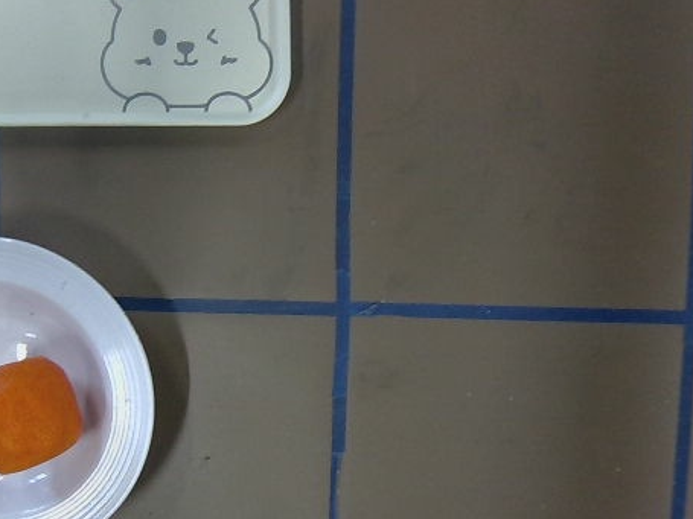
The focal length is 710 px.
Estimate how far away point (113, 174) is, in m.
0.488
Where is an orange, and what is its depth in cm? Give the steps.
Location: (22, 413)
Opposite edges: (4, 365), (37, 463)
Size in the image = √((37 - 4)² + (463 - 365)²) = 103 px
Actual size ≈ 6.6 cm
Depth = focal length × actual size / size in the image = 710 × 6.6 / 103 = 45.5 cm
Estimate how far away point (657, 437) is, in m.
0.492
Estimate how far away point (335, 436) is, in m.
0.500
